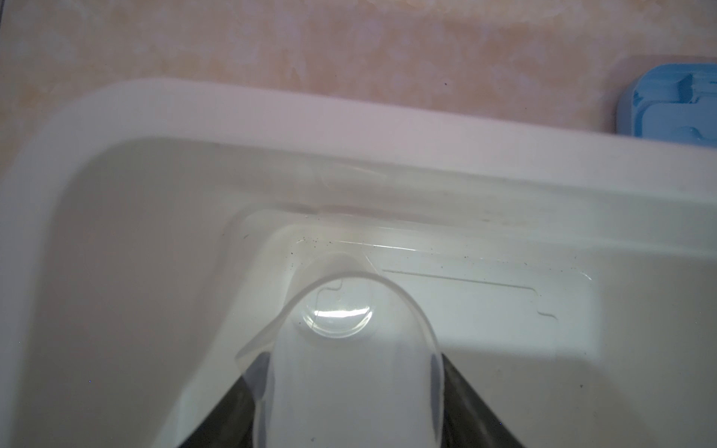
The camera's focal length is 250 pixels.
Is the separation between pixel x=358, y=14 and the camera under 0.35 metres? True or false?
true
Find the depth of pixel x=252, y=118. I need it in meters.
0.055 metres
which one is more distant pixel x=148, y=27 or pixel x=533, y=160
pixel x=148, y=27
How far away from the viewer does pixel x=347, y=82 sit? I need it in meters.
0.233 metres
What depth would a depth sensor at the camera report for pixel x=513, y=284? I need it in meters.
0.227 metres
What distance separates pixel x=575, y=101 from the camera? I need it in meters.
0.242 metres
